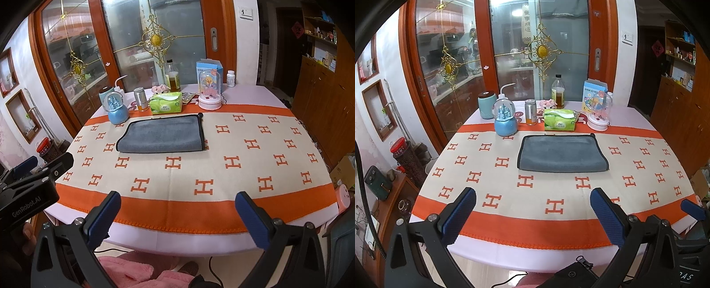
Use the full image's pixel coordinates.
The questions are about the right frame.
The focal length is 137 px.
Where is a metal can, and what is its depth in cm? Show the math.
Position in the image: (531, 111)
Opposite edges: (529, 99), (532, 125)
Size in pixels = √((532 - 529)² + (125 - 99)²) = 26 px
Actual size ≈ 11.9 cm
Distance = focal length · actual size / size in pixels = 137 · 11.9 / 26 = 62.7 cm
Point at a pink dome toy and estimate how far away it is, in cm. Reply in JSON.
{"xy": [598, 110], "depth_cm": 53.5}
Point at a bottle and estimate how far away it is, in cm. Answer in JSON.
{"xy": [558, 91], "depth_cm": 68.7}
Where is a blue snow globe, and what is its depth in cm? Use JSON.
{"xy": [506, 121], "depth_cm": 53.9}
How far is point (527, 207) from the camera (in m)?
0.342
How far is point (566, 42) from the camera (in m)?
0.619
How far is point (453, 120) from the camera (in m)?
1.113
